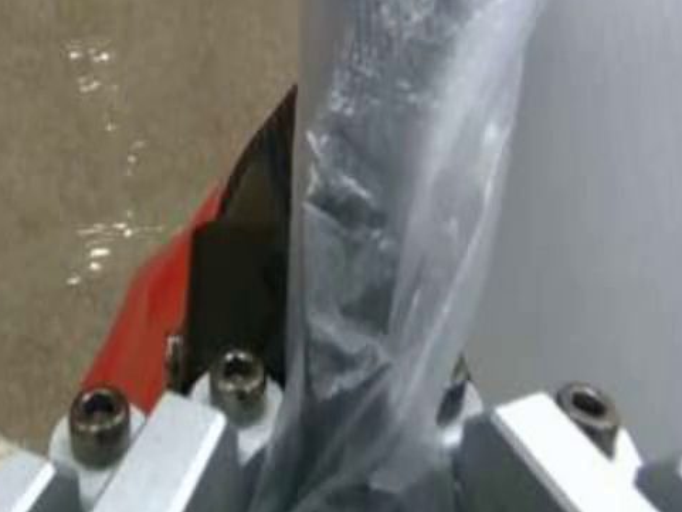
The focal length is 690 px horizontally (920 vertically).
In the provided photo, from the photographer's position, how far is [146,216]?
1.956 feet

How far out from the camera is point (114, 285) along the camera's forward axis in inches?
21.83

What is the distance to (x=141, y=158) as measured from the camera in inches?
24.46

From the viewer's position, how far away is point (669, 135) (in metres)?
0.176

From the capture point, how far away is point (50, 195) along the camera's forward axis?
1.886 ft

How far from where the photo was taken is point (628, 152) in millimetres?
177

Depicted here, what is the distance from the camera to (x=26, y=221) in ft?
1.826

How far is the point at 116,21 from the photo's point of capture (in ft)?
2.262

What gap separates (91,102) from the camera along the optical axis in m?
0.633
